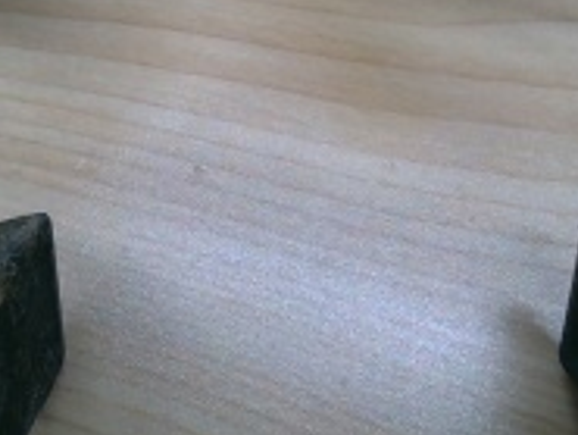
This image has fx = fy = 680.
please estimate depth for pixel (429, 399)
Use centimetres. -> 10.1 centimetres.
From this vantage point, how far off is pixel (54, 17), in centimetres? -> 13.4 centimetres.
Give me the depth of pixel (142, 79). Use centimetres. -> 12.7 centimetres.
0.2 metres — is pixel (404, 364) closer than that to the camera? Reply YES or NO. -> YES.
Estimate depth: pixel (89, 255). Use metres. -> 0.109 metres.
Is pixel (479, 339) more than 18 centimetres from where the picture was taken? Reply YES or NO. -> NO.
